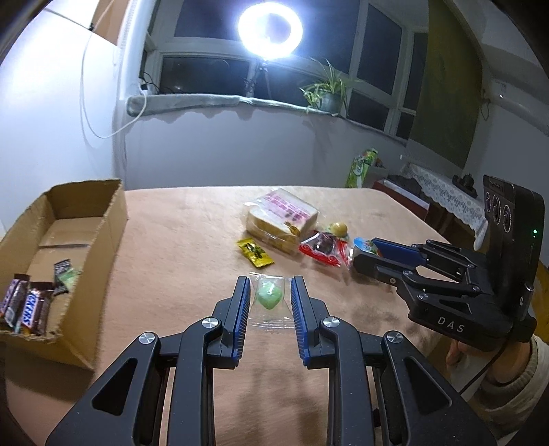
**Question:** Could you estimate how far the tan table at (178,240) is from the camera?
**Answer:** 26.6 cm

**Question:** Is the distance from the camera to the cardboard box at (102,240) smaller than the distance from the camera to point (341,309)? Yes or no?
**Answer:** yes

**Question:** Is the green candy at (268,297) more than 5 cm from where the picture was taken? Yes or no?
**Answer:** yes

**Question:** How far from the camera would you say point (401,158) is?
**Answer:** 112.2 cm

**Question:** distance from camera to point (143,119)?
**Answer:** 58.9 cm

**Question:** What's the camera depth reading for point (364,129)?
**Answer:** 95.0 cm

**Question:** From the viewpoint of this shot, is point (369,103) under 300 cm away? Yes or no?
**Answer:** yes

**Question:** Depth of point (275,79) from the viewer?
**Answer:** 131.6 cm

